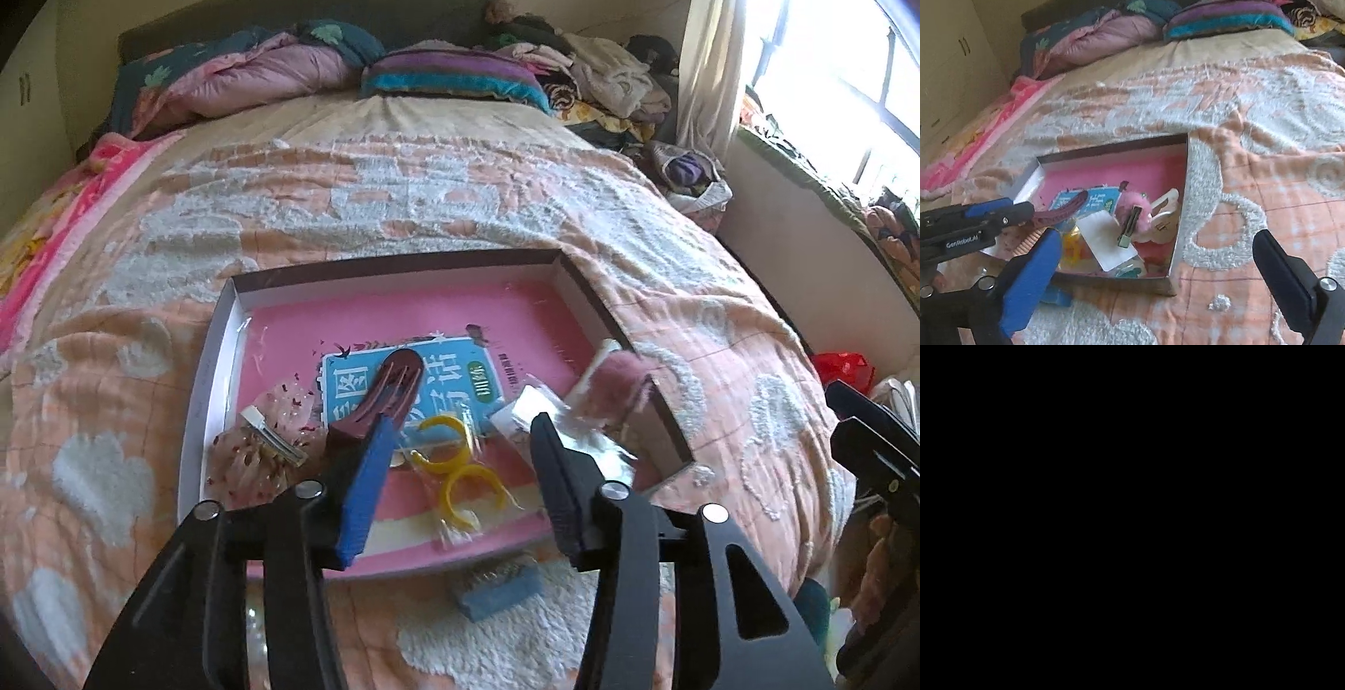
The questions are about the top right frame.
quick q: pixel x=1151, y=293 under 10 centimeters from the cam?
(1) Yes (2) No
(2) No

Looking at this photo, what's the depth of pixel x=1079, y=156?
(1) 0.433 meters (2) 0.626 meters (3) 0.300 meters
(1) 0.433 meters

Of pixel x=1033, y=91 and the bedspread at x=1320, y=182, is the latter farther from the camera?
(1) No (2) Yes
(1) No

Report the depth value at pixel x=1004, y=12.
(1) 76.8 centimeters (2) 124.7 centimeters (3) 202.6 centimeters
(3) 202.6 centimeters

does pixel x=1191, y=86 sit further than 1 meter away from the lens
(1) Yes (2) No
(2) No

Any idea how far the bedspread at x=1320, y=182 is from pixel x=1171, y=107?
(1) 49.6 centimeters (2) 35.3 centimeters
(2) 35.3 centimeters

